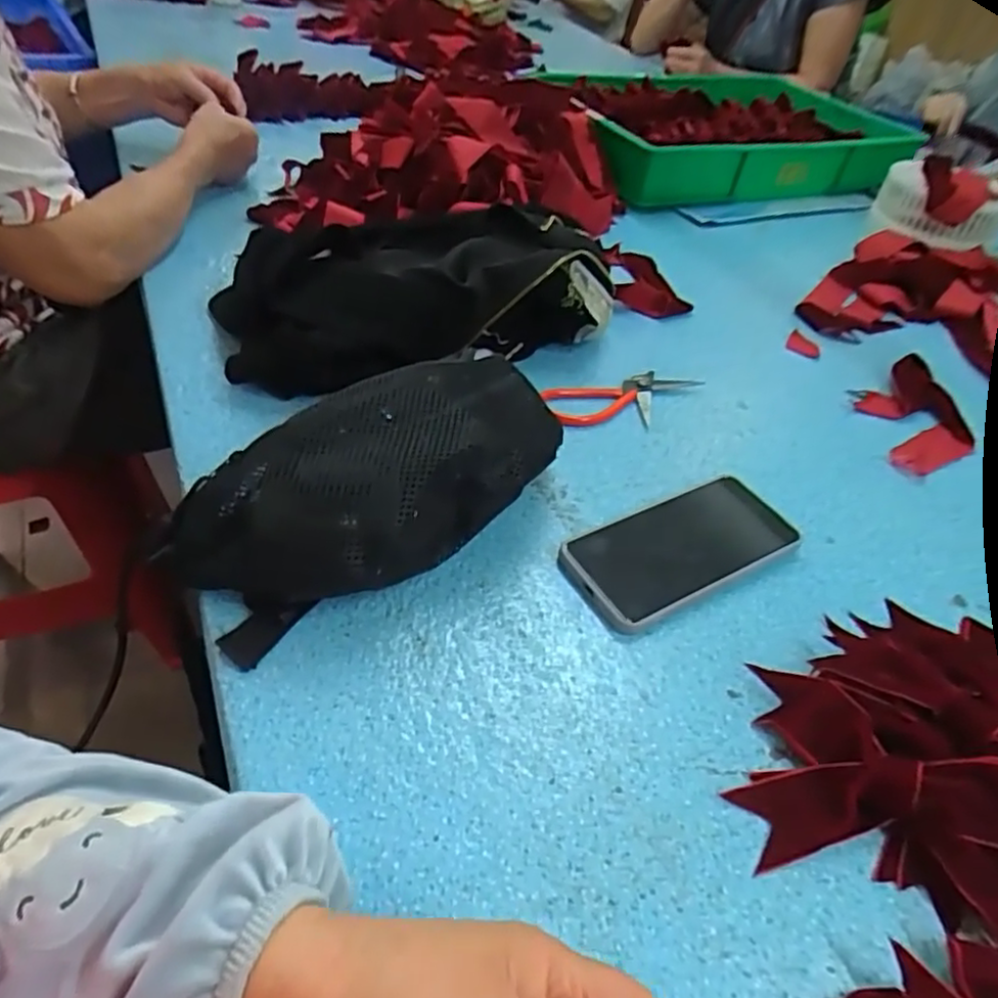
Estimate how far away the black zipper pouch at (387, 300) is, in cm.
61.6
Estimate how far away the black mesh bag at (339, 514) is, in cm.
42.9
